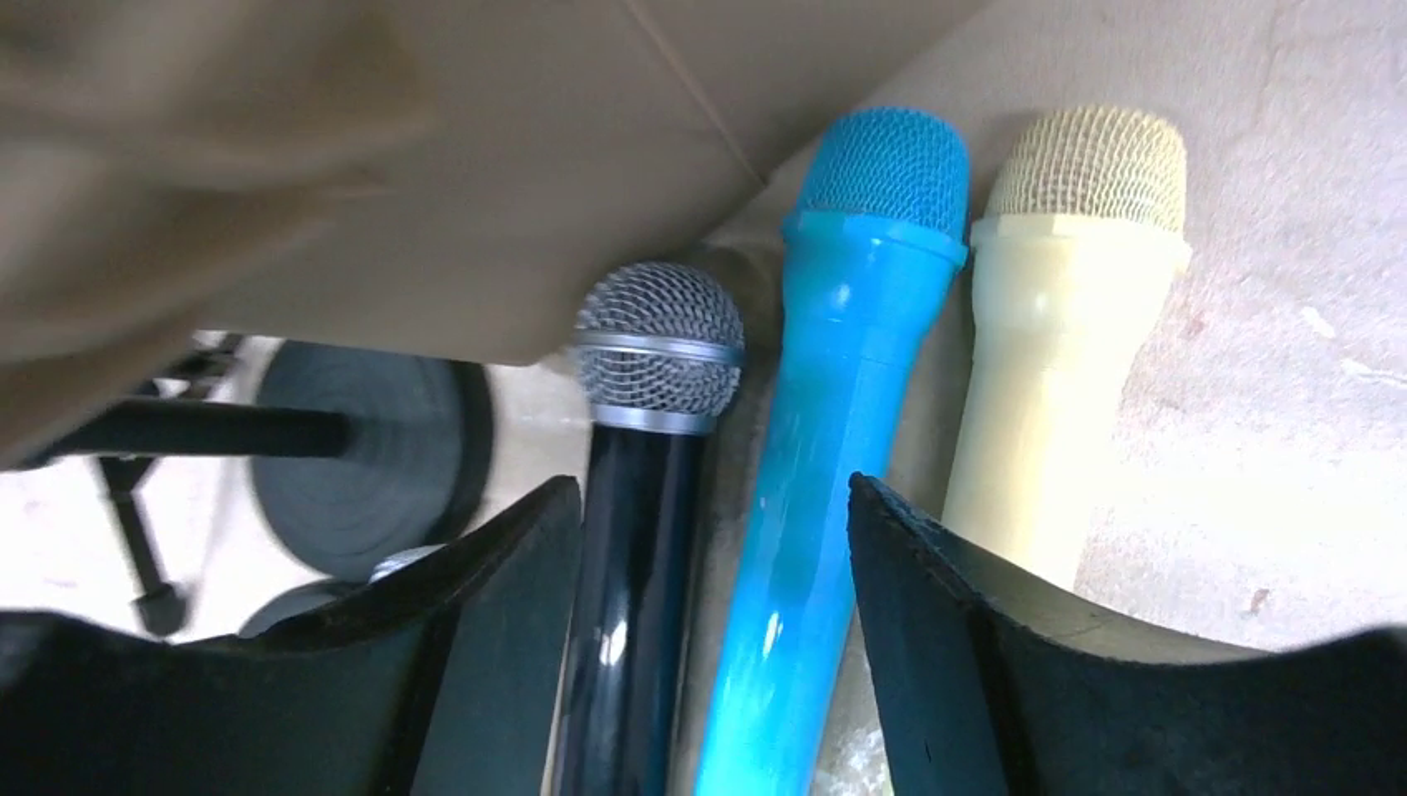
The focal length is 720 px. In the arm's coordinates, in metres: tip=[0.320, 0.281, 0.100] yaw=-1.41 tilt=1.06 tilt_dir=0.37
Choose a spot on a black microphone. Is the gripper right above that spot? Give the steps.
Black microphone: pixel (657, 322)
Going straight down, the gripper lands at: (773, 541)
Error right in the picture ≈ -0.025 m
Error up in the picture ≈ 0.058 m
Picture right, in the arm's axes = (cos(yaw), sin(yaw)) = (cos(-1.41), sin(-1.41)) = (0.160, -0.987)
Picture up, in the arm's axes = (-sin(yaw), cos(yaw)) = (0.987, 0.160)
Move = error right * picture right + error up * picture up = -0.025 * (0.160, -0.987) + 0.058 * (0.987, 0.160) = (0.053, 0.034) m
New position = tip + move = (0.320, 0.281) + (0.053, 0.034) = (0.373, 0.315) m
Distance to move = sqrt(0.053^2 + 0.034^2) = 0.063 m
Lined up (within 0.02 m)? 0.063 >= 0.02, so no
